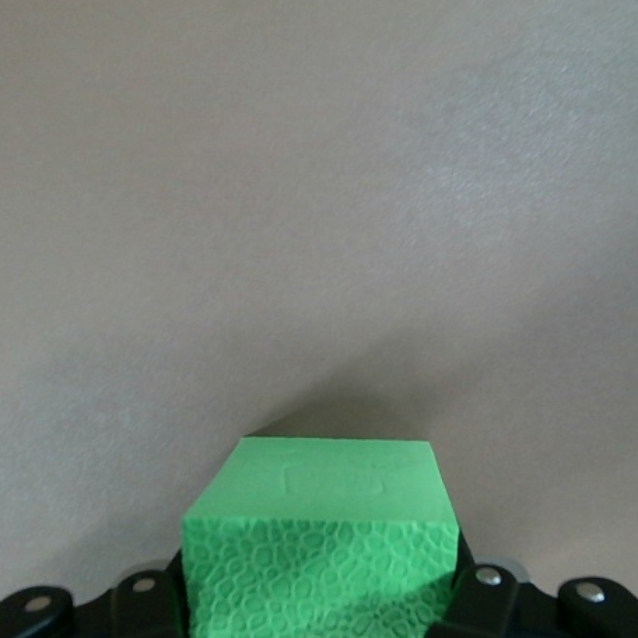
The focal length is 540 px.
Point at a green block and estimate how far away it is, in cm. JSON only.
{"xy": [321, 542], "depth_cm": 11.3}
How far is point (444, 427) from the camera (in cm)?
17.3
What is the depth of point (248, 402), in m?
0.172
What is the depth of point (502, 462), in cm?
17.4
